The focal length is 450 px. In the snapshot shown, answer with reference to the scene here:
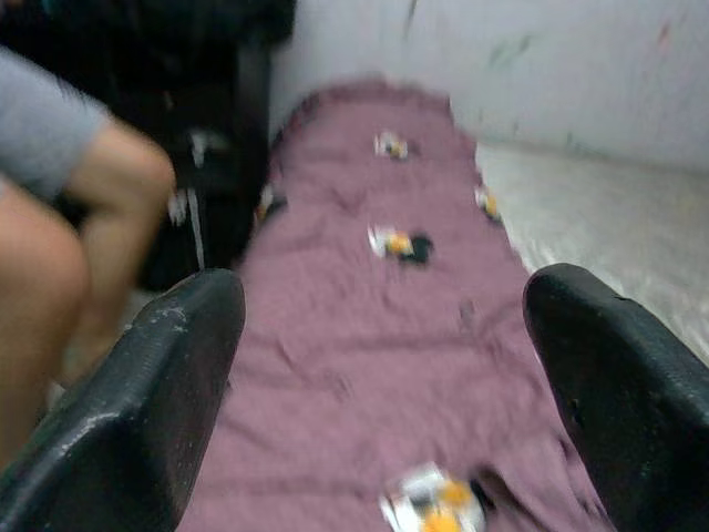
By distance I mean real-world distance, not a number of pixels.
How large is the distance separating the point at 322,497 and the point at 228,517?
0.09 metres

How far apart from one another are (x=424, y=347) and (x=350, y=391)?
13.2cm

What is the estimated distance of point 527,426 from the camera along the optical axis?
20.70 inches

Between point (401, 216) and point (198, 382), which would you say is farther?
point (401, 216)

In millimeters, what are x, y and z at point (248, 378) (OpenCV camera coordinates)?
(-131, 135, 538)

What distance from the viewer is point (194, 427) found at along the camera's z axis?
0.07m

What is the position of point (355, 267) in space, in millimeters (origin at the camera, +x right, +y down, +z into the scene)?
(-5, 4, 765)

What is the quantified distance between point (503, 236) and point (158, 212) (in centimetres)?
69.1

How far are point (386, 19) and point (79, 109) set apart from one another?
35.26 inches

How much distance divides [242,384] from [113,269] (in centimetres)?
48.3

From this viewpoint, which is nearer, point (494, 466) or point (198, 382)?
point (198, 382)

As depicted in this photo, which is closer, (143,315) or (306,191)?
(143,315)

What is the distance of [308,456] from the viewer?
1.496 ft

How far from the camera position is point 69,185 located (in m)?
0.78

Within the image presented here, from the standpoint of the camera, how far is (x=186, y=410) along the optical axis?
0.07m

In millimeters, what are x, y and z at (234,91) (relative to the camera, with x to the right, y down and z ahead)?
(-296, -415, 1076)

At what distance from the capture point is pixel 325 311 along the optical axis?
65.3cm

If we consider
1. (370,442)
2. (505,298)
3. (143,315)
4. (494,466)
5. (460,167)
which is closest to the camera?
(143,315)

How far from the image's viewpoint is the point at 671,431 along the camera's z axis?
0.06 metres

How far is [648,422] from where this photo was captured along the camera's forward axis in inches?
2.49

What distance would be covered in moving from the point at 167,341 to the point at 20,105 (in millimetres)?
871

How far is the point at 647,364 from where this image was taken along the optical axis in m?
0.06

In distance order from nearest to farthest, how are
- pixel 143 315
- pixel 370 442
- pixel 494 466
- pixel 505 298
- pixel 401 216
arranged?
pixel 143 315, pixel 494 466, pixel 370 442, pixel 505 298, pixel 401 216
